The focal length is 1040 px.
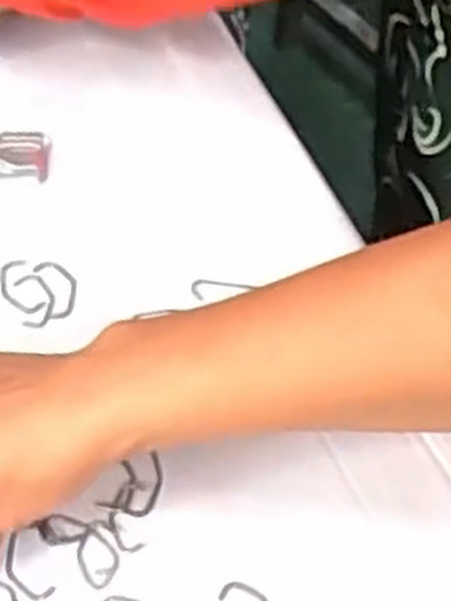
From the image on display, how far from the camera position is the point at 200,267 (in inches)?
20.85

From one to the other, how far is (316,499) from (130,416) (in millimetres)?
138

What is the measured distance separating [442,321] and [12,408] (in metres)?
0.156

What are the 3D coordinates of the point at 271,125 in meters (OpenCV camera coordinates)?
(0.024, -0.093, 0.577)

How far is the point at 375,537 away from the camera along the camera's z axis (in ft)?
1.509

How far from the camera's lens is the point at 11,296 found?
523mm

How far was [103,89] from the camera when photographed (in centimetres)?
59.1

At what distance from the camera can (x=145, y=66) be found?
1.966ft

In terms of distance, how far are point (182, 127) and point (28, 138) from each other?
0.084 meters

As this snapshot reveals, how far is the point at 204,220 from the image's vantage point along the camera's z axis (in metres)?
0.549

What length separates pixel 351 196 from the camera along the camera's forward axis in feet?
5.430

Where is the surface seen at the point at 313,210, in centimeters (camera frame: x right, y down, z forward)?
(4.5, -4.6, 55.3)

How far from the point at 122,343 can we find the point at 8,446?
0.056 m

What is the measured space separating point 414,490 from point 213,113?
240 millimetres

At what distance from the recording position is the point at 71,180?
56.0cm

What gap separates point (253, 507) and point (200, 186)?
18.3cm

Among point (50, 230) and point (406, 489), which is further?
point (50, 230)

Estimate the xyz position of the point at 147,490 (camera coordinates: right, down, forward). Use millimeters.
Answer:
(-35, 86, 466)

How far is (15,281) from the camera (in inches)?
20.73
